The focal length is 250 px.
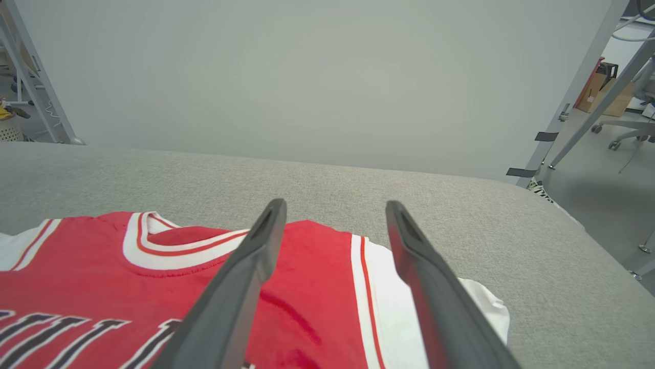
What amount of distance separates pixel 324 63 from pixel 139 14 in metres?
0.383

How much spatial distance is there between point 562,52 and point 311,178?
51.6 cm

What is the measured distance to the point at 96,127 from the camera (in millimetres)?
643

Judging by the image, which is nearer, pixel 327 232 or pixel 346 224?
pixel 327 232

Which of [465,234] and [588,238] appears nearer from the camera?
[465,234]

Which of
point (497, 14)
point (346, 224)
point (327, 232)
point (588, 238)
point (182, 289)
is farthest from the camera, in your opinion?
point (497, 14)

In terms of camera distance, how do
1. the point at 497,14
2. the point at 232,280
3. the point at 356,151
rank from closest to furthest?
the point at 232,280 < the point at 497,14 < the point at 356,151

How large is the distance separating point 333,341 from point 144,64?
2.185 ft

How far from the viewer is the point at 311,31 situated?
467 mm

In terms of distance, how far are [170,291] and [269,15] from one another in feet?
1.590

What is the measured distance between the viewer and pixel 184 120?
59.9 cm

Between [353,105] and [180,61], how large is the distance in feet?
1.250

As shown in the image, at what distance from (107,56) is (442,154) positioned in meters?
0.784

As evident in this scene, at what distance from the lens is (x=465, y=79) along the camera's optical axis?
1.583ft

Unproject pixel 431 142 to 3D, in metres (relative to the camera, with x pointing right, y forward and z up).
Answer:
(0.235, 0.560, 0.094)

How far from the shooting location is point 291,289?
0.542 ft

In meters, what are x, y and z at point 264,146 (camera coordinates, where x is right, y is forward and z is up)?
(-0.152, 0.613, 0.091)

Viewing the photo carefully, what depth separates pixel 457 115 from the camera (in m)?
0.522

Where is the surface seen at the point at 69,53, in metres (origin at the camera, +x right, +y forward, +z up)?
(-0.587, 0.539, 0.298)

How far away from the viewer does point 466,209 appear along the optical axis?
1.023 ft

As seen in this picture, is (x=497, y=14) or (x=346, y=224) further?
(x=497, y=14)

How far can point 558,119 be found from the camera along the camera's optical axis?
0.504 metres

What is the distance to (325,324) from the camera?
5.87 inches
